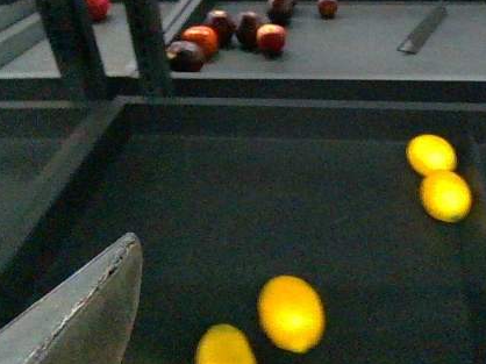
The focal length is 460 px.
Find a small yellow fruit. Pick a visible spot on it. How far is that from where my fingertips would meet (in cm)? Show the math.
Where the fingertips would meet: pixel (329, 253), depth: about 10.0 cm
Small yellow fruit: pixel (444, 190), depth: about 66.7 cm
Ahead = object depth - fingertip depth = 66.7 - 10.0 = 56.7 cm
Right of the fingertips: about 21.0 cm
Down from the fingertips: about 3.6 cm
Straight-line distance = sqrt(ahead^2 + right^2 + down^2) = sqrt(56.7^2 + 21.0^2 + 3.6^2) = 60.6 cm
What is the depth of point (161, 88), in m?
0.892
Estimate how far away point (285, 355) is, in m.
0.515
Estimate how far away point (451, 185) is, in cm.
67.0
